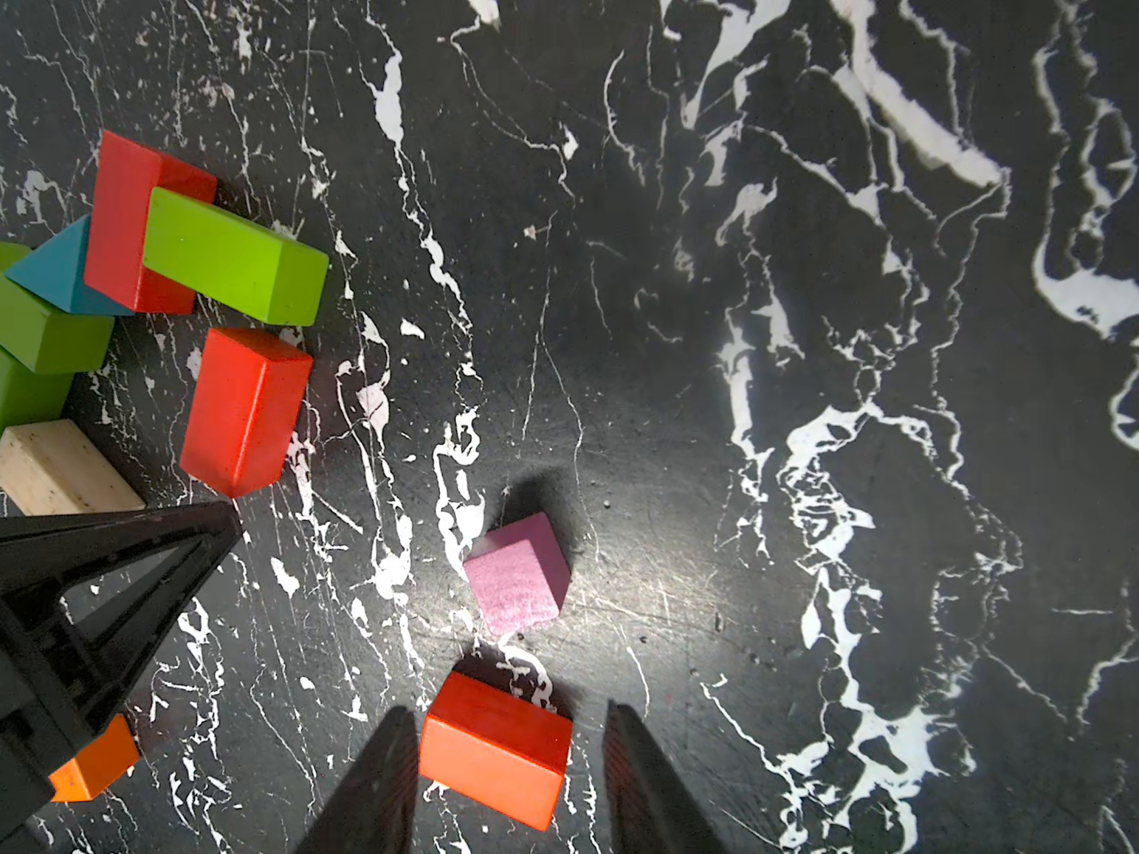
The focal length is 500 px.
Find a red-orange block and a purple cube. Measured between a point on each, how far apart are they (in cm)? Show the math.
Red-orange block: at (497, 742), depth: about 19.8 cm
Purple cube: at (516, 567), depth: about 18.0 cm
Difference across the image: about 7.0 cm
Depth difference = 19.8 - 18.0 = 1.8 cm
Distance = sqrt(difference across the image^2 + depth difference^2) = sqrt(7.0^2 + 1.8^2) = 7.2 cm
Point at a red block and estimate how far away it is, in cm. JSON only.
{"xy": [255, 370], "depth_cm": 19.2}
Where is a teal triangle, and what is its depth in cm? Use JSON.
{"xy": [49, 271], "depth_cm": 21.0}
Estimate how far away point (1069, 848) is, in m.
0.178
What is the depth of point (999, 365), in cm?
15.8
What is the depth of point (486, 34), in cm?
17.8
